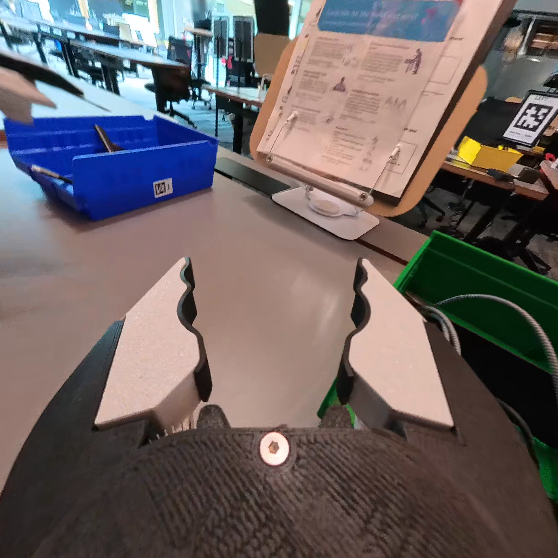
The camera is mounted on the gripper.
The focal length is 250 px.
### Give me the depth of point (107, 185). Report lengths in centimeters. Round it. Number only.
38

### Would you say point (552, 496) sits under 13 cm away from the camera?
no

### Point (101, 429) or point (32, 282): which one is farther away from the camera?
point (32, 282)

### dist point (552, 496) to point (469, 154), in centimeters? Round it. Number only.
174

